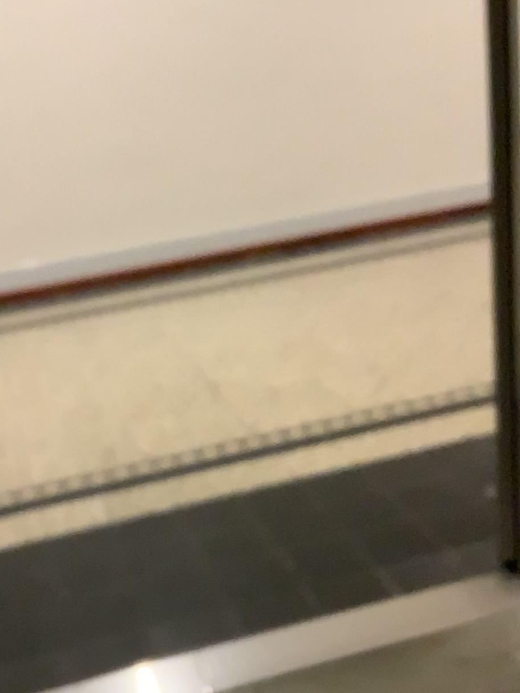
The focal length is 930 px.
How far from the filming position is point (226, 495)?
115 inches

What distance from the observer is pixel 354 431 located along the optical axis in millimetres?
3299

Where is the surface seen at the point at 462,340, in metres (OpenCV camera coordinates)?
(0.87, -0.02, 4.07)

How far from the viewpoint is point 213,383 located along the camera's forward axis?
391 centimetres

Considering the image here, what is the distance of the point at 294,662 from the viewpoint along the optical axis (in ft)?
6.78

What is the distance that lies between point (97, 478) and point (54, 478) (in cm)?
16

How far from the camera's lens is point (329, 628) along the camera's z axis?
2173 mm

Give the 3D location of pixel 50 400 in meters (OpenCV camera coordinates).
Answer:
(-0.90, 0.23, 3.92)

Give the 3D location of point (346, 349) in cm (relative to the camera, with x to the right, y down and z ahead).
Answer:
(38, 1, 414)

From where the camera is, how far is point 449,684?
1.96 meters

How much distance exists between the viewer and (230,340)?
175 inches

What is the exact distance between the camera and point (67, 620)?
233cm

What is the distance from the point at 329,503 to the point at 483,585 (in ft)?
1.98

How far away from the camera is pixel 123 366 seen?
4.26 meters
